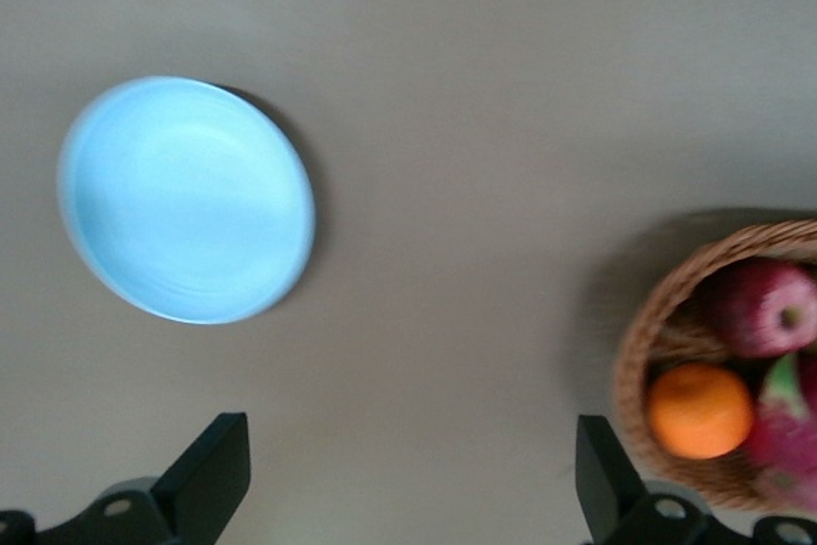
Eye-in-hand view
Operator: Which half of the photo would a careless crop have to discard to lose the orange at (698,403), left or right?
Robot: Right
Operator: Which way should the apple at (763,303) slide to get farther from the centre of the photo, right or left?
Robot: Right
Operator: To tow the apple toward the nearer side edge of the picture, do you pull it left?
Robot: No
